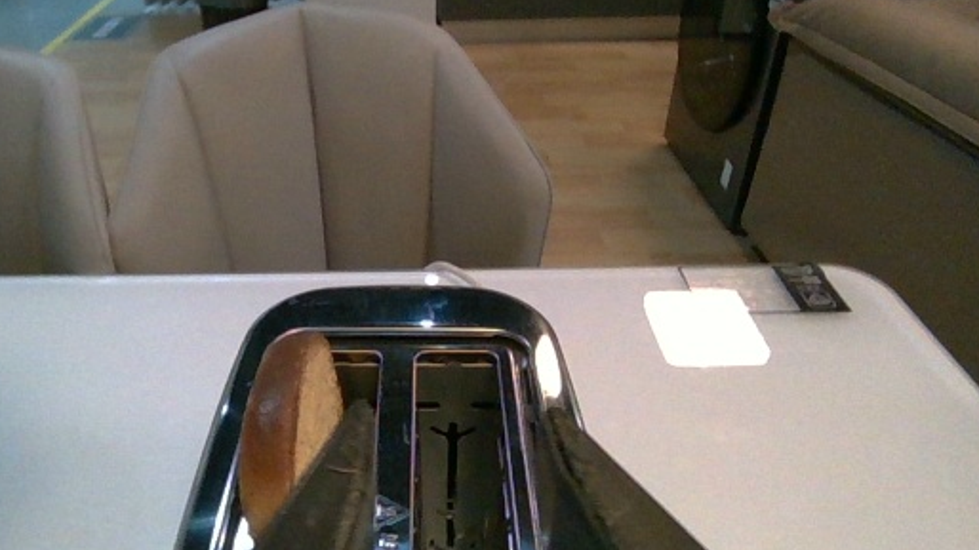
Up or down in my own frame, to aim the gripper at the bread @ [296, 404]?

Shift down.

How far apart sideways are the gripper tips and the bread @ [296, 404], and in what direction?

Probably 4.0cm left.

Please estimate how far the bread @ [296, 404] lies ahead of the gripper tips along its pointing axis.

Roughly 12.1cm ahead of the tips.

